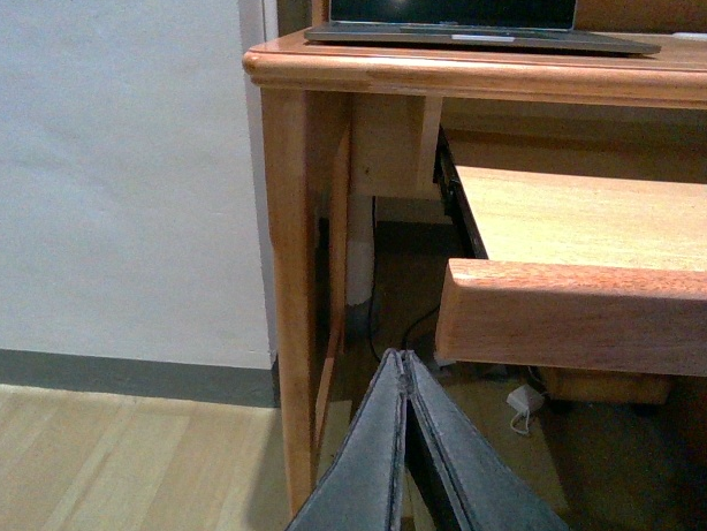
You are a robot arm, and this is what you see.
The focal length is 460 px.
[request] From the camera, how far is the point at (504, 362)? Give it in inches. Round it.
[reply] Its depth is about 8 in.
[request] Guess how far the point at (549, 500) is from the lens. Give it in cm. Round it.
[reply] Maybe 82 cm.
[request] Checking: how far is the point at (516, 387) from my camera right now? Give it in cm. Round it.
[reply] It's roughly 105 cm from the lens.
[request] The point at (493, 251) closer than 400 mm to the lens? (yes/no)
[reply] yes
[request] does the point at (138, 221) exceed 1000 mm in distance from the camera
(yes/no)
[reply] no
